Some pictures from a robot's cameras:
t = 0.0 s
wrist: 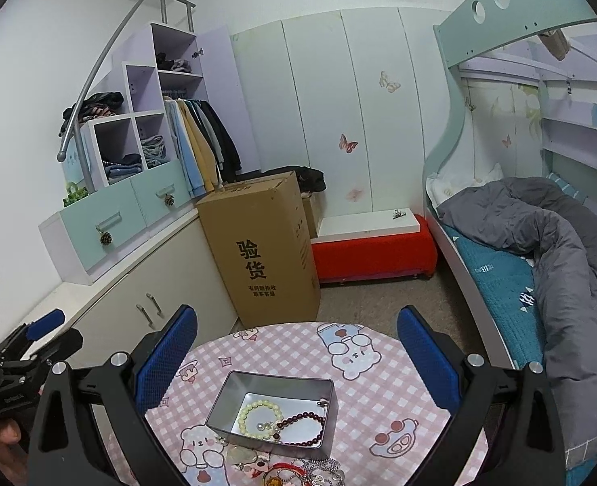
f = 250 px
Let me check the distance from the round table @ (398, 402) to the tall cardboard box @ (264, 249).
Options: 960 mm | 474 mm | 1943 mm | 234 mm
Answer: 960 mm
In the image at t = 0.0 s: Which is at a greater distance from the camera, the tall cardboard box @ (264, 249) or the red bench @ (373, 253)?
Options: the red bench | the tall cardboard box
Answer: the red bench
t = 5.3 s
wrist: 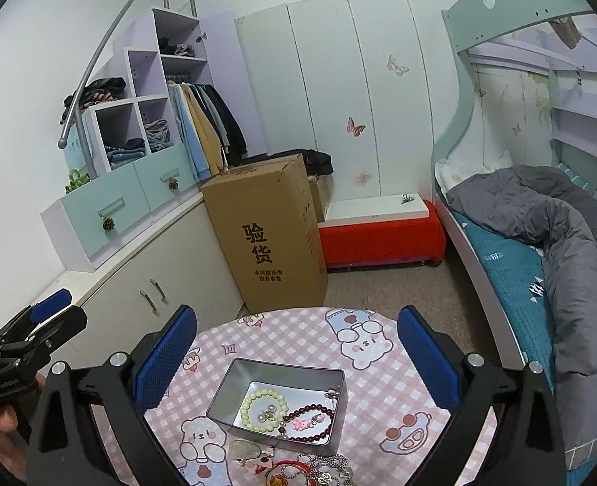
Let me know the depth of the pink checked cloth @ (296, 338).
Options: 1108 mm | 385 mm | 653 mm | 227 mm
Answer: 385 mm
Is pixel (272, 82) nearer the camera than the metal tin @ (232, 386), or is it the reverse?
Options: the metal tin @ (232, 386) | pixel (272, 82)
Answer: the metal tin @ (232, 386)
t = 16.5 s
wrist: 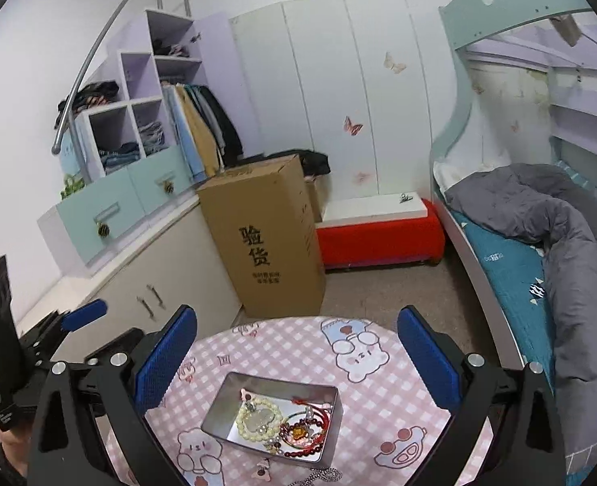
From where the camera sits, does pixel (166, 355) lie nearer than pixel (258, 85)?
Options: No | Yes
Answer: Yes
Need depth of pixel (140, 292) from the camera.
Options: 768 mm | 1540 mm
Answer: 768 mm
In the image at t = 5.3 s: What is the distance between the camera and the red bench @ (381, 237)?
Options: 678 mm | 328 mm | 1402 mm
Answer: 1402 mm
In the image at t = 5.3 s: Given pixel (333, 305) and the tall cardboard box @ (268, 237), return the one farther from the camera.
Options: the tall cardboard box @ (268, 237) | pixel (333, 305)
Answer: pixel (333, 305)
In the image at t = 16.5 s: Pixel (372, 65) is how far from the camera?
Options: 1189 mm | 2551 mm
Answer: 1189 mm
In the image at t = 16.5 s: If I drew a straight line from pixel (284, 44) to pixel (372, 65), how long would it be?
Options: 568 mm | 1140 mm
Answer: 568 mm
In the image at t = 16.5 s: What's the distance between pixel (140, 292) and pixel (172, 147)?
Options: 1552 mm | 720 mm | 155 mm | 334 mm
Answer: 720 mm
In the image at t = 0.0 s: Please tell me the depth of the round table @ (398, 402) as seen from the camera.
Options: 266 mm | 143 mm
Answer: 266 mm
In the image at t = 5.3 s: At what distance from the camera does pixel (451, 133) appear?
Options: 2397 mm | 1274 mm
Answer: 1274 mm
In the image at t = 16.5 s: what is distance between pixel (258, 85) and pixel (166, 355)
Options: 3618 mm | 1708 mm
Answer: 1708 mm
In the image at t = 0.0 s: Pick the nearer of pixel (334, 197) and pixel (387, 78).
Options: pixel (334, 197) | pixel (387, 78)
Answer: pixel (387, 78)
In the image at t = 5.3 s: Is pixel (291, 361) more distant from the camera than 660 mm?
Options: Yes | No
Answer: No
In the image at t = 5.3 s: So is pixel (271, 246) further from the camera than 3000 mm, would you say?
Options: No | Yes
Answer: No
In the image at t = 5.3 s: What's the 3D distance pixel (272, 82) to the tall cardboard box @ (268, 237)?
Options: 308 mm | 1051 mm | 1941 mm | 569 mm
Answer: 1051 mm
